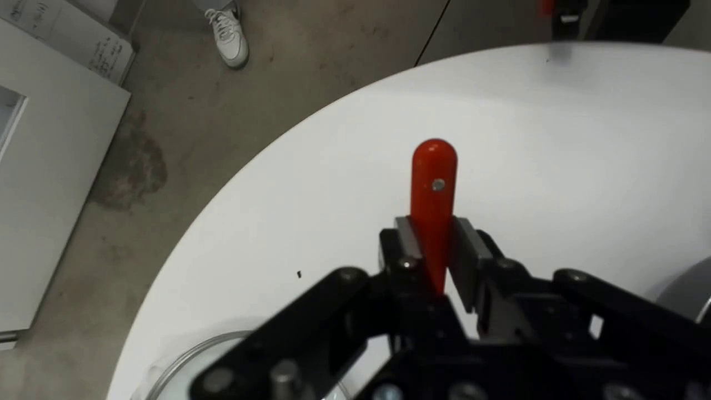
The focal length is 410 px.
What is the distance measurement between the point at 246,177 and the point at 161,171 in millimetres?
1141

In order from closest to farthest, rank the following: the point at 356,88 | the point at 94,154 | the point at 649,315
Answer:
the point at 649,315
the point at 356,88
the point at 94,154

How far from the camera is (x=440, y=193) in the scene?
0.156 metres

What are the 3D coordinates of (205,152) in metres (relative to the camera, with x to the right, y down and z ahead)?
(-0.523, -0.168, 1.418)

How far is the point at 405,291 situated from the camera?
0.365 feet

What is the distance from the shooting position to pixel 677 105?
0.366 m

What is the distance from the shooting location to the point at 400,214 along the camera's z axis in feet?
1.366

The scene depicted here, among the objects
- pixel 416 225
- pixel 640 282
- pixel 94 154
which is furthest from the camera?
pixel 94 154

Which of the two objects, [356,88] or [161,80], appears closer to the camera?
[356,88]

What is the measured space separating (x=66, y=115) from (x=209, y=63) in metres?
0.491

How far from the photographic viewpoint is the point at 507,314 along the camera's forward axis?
10.3cm

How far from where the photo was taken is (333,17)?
1371 mm

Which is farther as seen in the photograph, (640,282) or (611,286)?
(640,282)

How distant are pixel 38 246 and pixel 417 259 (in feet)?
5.415

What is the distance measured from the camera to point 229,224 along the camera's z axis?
0.464m

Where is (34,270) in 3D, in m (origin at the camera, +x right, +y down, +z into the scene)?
(-1.086, 0.236, 1.381)

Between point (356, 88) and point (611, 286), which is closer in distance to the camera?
point (611, 286)

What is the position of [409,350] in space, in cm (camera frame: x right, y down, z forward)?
(1.2, 3.3, 9.0)

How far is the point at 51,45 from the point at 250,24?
0.638m

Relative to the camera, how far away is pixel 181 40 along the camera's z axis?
1.543 m

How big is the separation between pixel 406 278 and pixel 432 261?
0.047m

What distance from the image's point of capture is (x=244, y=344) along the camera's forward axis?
0.094 metres

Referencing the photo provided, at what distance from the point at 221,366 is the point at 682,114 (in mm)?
438
